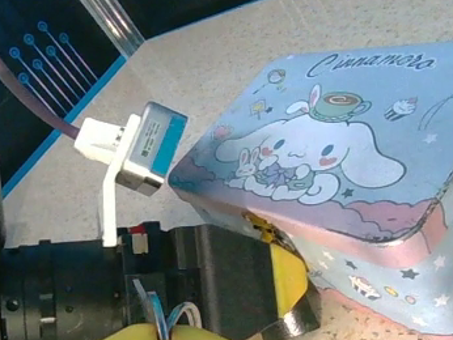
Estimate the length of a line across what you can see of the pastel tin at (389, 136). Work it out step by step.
Actual span ≈ 13.3 cm
Endpoints: (310, 267), (446, 43)
Apparent span = √((446 - 310)² + (267 - 43)²) = 262 px
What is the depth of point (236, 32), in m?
0.680
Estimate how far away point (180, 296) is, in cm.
22.7
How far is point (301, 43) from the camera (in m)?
0.538
